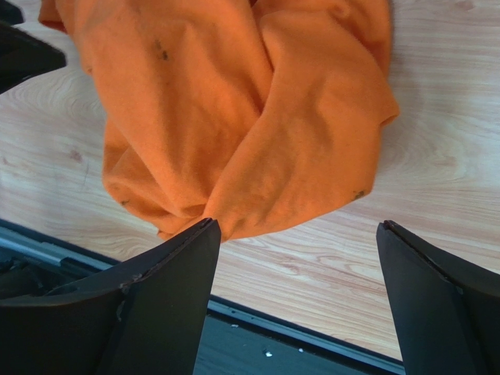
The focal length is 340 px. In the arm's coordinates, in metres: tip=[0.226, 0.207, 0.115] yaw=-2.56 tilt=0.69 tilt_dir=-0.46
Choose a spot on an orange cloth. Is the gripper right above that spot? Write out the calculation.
Orange cloth: pixel (245, 94)
Where the gripper would land: (328, 194)
Gap right in the image ≈ -0.048 m
Gap up in the image ≈ 0.054 m
Image right, in the arm's axes = (cos(yaw), sin(yaw)) = (cos(-2.56), sin(-2.56)) = (-0.836, -0.549)
Image up, in the arm's axes = (-sin(yaw), cos(yaw)) = (0.549, -0.836)
Move = gap right * image right + gap up * image up = -0.048 * (-0.836, -0.549) + 0.054 * (0.549, -0.836) = (0.070, -0.019) m
New position = tip + move = (0.226, 0.207) + (0.070, -0.019) = (0.296, 0.188) m
Length of the move = sqrt(0.070^2 + (-0.019)^2) = 0.073 m
Lined up (within 0.02 m)? 0.073 >= 0.02, so no
